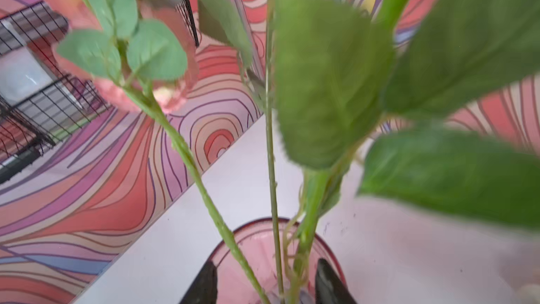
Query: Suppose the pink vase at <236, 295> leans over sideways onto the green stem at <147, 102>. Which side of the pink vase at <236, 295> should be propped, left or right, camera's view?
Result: left
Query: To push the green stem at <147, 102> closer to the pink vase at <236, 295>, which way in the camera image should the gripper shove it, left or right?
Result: right
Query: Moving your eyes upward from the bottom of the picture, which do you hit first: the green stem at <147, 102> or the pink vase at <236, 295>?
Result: the pink vase
